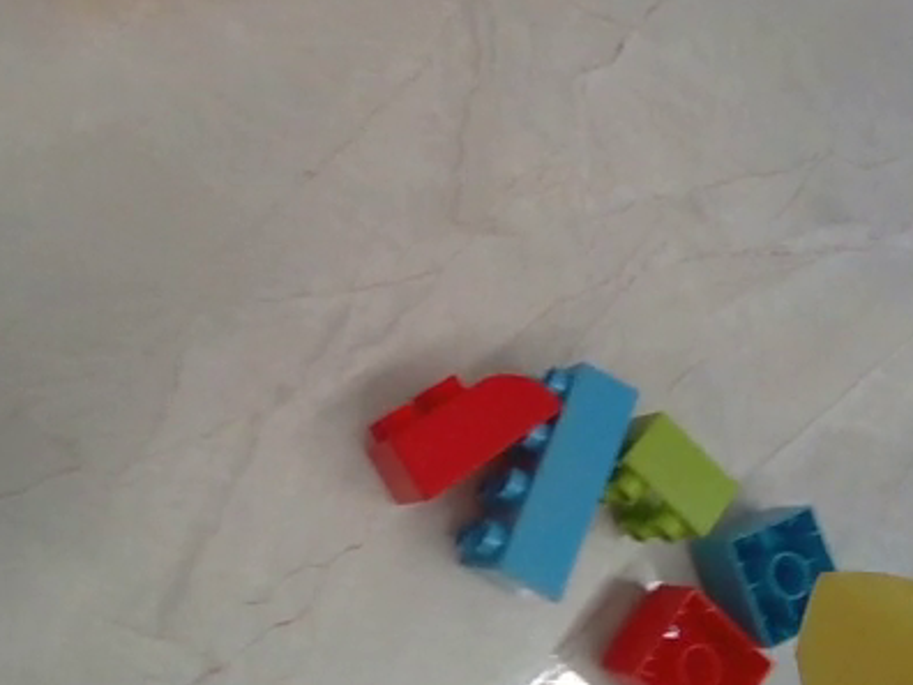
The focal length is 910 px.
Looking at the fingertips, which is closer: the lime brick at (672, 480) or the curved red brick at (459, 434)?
I'd say the curved red brick.
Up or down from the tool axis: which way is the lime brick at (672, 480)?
The gripper should go down.
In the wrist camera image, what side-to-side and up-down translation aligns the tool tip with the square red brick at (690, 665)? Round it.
Shift 10 centimetres right and 13 centimetres down.
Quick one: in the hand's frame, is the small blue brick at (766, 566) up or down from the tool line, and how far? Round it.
Shift 12 centimetres down.
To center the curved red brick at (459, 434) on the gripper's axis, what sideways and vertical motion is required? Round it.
It's 3 centimetres right and 7 centimetres down.
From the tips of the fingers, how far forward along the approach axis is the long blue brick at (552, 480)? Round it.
Roughly 13 centimetres.
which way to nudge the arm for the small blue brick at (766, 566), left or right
Confirmed: right.
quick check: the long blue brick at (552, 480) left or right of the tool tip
Right, I think.
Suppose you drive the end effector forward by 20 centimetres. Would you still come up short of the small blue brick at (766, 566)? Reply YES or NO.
NO
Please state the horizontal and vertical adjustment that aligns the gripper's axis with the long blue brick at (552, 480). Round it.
You'd move 6 centimetres right and 8 centimetres down.
